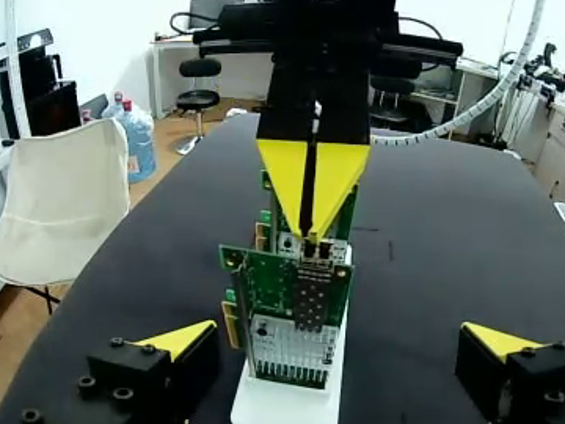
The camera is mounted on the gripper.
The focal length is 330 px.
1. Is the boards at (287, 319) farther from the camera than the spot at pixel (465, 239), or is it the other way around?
The spot at pixel (465, 239).
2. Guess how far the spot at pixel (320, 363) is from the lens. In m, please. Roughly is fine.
0.19 m.
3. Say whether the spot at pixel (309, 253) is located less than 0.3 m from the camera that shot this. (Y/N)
Y.
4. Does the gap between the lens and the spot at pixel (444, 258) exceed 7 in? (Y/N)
Y.
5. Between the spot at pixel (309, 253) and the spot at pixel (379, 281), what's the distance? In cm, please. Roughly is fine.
22 cm.
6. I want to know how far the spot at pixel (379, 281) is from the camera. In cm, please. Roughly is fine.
34 cm.
